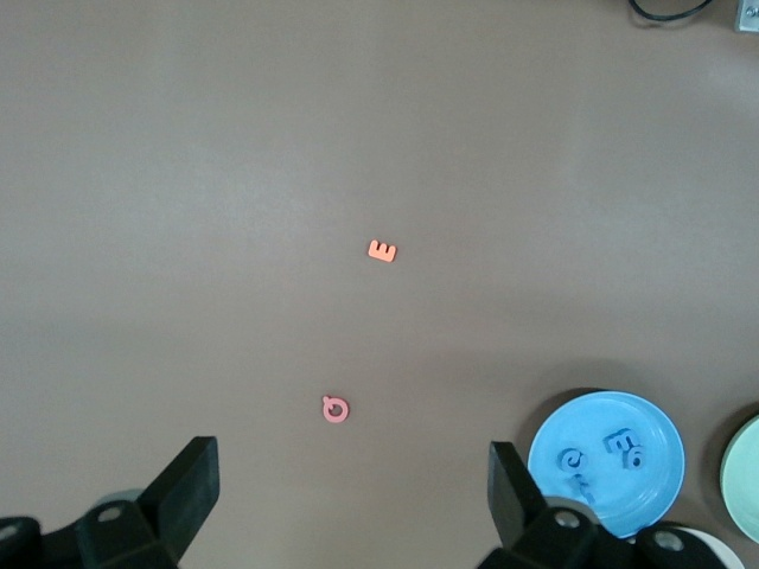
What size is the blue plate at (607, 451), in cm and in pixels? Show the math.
Actual span ≈ 19.0 cm
Edge pixels: (547, 420), (678, 494)
Span in the image = √((678 - 547)² + (494 - 420)²) = 150 px
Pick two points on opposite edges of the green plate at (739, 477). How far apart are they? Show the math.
Actual span ≈ 12.7 cm
Edge pixels: (740, 429), (740, 529)
Span in the image = 529 - 429 = 100 px
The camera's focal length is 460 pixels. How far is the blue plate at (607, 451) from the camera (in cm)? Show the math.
Distance = focal length · actual span / span in the image = 460 · 19.0 / 150 = 58.3 cm
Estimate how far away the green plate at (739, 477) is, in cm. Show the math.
Distance = focal length · actual span / span in the image = 460 · 12.7 / 100 = 58.4 cm
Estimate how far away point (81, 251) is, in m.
0.594
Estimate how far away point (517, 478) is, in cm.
12.4
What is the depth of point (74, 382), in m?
0.609
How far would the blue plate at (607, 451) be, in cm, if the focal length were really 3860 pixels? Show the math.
Distance = focal length · actual span / span in the image = 3860 · 19.0 / 150 = 488.9 cm
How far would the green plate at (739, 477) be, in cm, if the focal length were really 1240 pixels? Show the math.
Distance = focal length · actual span / span in the image = 1240 · 12.7 / 100 = 157.5 cm
